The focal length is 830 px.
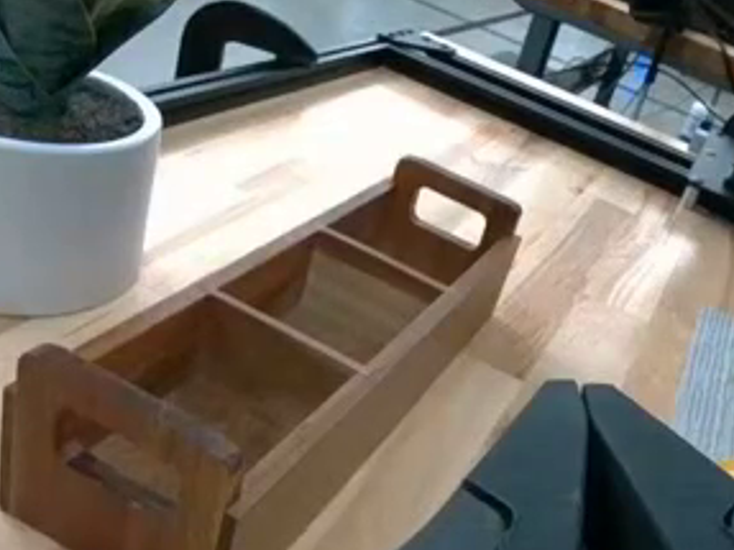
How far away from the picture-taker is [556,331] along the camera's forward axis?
448 mm

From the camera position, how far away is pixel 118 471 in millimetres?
254

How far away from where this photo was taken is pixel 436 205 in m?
0.554

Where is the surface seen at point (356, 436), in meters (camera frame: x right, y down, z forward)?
(-0.003, 0.059, 0.308)

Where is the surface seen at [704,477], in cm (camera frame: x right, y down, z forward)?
(3.1, 1.9, 7.2)

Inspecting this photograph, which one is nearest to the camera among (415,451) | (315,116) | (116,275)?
(415,451)

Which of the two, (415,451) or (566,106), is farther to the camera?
(566,106)

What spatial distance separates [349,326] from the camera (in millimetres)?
389

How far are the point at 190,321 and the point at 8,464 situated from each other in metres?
0.074

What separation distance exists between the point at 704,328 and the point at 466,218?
0.559ft

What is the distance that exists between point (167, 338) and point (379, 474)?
9.4 centimetres

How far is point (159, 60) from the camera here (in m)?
3.057

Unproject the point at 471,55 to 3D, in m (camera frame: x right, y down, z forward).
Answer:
(0.109, -0.225, 0.843)

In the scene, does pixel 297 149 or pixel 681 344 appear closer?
pixel 681 344

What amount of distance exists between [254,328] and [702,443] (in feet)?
0.743

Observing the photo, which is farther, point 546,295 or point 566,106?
point 566,106

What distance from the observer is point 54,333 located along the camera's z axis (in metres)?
0.358

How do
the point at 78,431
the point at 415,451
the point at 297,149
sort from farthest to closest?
the point at 297,149 > the point at 415,451 > the point at 78,431

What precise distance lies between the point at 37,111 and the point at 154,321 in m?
0.113

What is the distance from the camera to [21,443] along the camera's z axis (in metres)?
0.260

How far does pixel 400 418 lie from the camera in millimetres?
353

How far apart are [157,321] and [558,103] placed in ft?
1.920

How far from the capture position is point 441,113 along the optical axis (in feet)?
2.347
